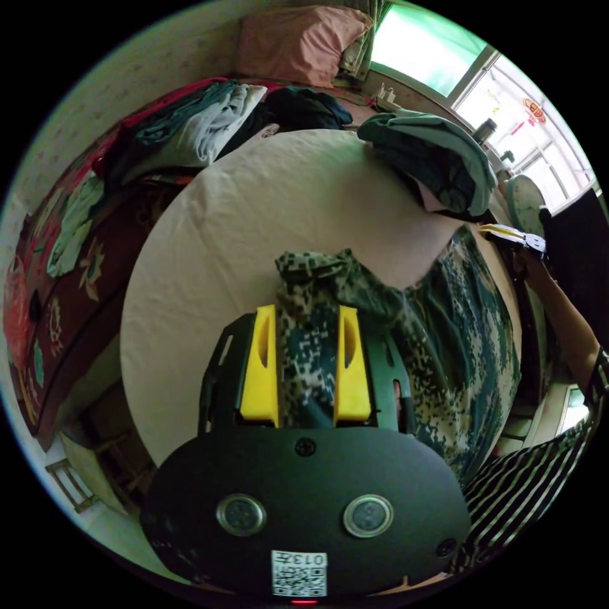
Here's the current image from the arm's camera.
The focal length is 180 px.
- quick q: pixel (x=163, y=288) under 35cm from the cam?
- Yep.
- What's the 3D distance pixel (x=448, y=341) to pixel (x=456, y=367) (cm)?
- 5.6cm.
- Range to pixel (x=435, y=262) (cm)?
- 28.9cm.
- How far is pixel (x=163, y=288) away from pixel (x=342, y=239) (cm)?
- 27.6cm.
- Say the depth of pixel (x=448, y=341). Answer in cm.
- 25.7cm.
- I'd like to know the distance between pixel (x=368, y=205) and pixel (x=435, y=262). Answer in cm.
- 17.2cm.
- Give me the depth of pixel (x=368, y=205). Answer in cm.
- 28.9cm.
